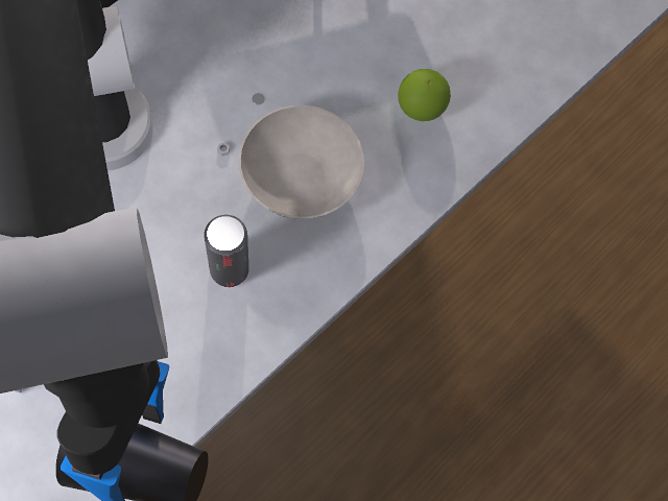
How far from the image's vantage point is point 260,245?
1304mm

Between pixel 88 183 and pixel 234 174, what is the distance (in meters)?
0.720

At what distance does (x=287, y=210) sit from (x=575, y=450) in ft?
3.143

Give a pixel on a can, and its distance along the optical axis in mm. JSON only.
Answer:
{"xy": [227, 249], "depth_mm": 1156}

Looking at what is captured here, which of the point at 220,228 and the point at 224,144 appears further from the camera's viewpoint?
the point at 224,144

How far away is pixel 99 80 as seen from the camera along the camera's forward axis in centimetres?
114.2

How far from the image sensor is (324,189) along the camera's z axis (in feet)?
4.379

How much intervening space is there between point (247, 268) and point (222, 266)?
0.069 metres

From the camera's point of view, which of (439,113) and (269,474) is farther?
(269,474)

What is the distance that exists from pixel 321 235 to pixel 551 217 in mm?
945

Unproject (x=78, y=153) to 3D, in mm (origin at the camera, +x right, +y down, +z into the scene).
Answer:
(-167, -63, 623)

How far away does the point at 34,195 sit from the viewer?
604mm

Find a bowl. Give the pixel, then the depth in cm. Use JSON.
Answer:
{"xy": [301, 162], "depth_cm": 134.8}

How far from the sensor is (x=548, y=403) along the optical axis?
1.972 m

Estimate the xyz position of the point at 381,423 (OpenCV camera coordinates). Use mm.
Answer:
(96, 349, 1934)

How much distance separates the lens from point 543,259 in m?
2.083

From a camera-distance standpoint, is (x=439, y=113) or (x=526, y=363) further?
(x=526, y=363)

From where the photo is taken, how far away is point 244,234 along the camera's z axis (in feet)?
3.825

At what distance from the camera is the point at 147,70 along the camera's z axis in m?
1.387
